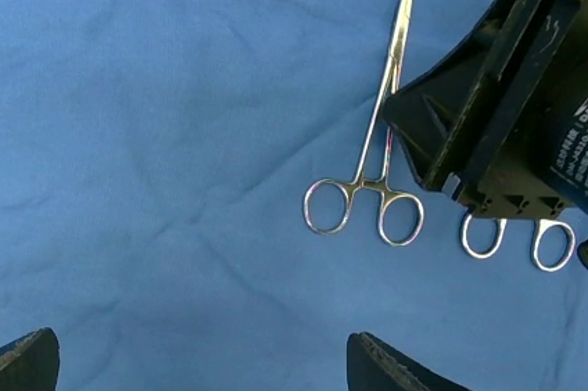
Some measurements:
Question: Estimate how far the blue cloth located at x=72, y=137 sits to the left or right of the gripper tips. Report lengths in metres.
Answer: 0.07 meters to the left

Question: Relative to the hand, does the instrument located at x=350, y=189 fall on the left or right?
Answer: right

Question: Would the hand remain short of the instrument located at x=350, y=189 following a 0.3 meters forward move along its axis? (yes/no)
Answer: no

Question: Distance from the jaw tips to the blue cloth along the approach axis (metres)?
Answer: 0.15 meters

